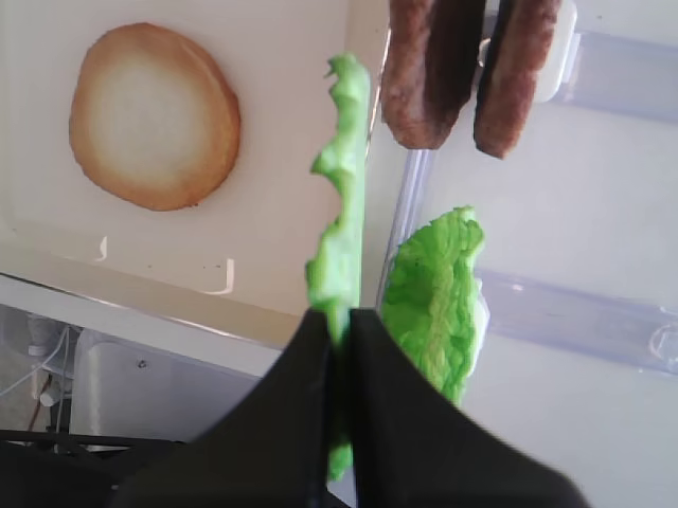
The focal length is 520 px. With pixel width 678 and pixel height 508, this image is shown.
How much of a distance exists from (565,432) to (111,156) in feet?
0.979

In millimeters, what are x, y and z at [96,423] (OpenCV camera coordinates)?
(-306, 233, 651)

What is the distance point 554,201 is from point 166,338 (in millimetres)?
244

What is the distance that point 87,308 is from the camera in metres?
0.334

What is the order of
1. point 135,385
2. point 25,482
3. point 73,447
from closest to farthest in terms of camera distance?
point 25,482
point 73,447
point 135,385

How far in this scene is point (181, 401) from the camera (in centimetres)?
62.1

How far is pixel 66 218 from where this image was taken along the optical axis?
325 millimetres

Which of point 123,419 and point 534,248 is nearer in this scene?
point 534,248

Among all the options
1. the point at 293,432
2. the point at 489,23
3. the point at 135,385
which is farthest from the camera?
the point at 135,385

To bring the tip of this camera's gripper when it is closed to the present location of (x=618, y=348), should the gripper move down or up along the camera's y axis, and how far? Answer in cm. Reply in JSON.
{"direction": "down", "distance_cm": 3.4}

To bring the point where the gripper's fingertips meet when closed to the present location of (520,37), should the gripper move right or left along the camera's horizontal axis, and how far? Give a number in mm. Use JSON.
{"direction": "right", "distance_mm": 57}

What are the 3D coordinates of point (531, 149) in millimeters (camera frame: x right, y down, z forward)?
(95, -44, 262)

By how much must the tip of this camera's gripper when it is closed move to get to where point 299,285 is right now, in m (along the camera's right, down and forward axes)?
(-0.025, 0.003, 0.181)

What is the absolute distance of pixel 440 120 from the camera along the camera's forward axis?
21.0 cm

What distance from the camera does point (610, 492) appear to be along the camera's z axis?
0.299m

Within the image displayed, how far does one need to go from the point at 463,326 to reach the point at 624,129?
0.139 metres

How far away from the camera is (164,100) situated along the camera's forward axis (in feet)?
0.907

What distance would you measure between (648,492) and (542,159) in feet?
0.660

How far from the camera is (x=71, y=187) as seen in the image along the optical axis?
31.8 centimetres

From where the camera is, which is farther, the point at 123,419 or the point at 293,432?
the point at 123,419

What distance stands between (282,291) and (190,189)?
7.9cm

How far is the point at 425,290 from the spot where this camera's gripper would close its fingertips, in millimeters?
152

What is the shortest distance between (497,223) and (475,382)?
0.094m

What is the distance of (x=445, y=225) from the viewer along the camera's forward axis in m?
0.218

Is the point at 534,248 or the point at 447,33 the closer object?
the point at 447,33

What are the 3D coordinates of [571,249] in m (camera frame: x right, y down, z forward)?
(0.119, 0.006, 0.270)

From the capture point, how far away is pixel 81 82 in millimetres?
284
